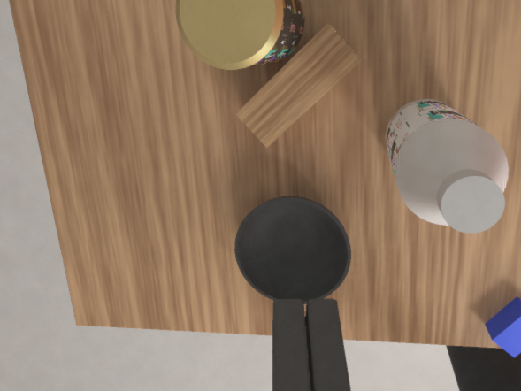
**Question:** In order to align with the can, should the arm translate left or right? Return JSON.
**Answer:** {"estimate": "left"}

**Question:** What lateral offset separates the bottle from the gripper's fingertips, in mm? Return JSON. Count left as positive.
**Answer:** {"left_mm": -87}

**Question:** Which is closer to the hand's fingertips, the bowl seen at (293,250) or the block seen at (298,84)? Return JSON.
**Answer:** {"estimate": "block"}

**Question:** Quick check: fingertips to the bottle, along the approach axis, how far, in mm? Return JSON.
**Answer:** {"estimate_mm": 126}

